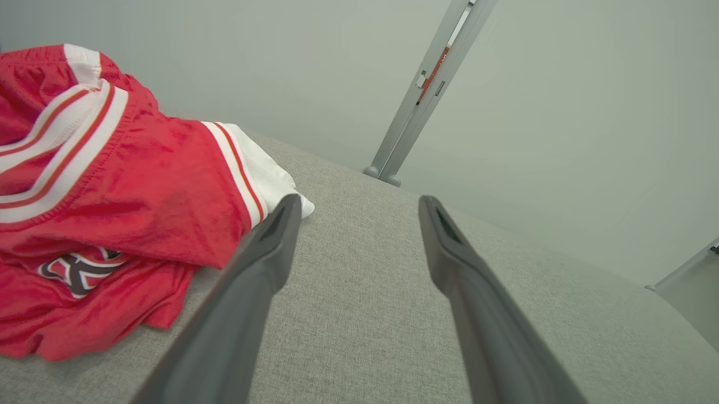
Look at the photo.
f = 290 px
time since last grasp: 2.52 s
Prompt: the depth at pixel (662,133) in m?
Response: 0.674 metres.

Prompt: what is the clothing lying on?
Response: it's lying on a grey fabric-like surface.

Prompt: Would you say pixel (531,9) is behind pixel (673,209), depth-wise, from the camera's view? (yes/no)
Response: No.

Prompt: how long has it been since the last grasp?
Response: 2.52 s

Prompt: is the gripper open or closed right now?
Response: the gripper is open, with a gap between its two fingers.

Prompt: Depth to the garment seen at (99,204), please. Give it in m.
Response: 0.156 metres.

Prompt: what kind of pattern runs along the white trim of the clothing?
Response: thin red stripes

